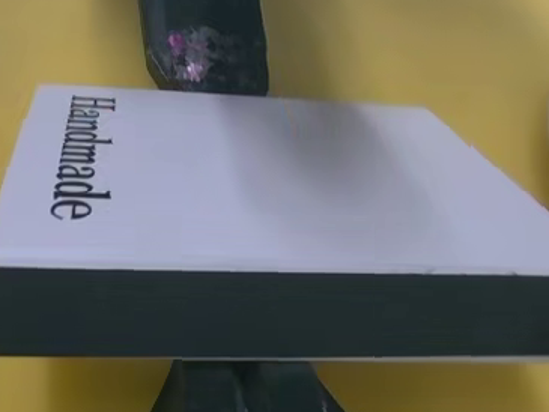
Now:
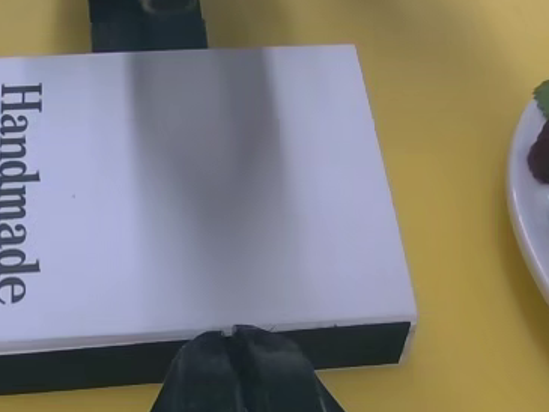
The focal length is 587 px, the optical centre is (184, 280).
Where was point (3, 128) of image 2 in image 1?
moved
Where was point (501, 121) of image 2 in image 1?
[531, 83]
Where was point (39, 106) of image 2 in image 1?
moved
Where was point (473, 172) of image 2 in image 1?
[508, 130]
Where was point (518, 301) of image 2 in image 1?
out of view
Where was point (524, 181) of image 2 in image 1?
out of view
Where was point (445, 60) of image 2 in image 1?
[471, 26]
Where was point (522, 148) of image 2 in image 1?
out of view
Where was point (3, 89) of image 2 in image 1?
moved
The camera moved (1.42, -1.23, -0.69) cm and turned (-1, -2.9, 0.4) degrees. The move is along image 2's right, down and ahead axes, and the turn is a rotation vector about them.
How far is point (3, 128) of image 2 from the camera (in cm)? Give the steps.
Same point in image 1: it moved, so can't triangulate
Estimated depth ≈ 12.1 cm
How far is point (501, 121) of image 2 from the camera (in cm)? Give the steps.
Same point in image 1: (531, 83)
Lens distortion: small
Corrected for the turn = (531, 83) rotated by (1, 2.9, -0.4) degrees = (573, 62)
Parallax in x = 573 - 501 = 72 px
Pixels from centre = 573 - 184 = 389 px
Depth = (focal length · move right - pixels from centre · move ahead) / parallax = (587 · 1.42 - 389 · (-0.69)) / 72 = (833.54 - (-268.41)) / 72 = 1101.95 / 72 = 15.3 cm
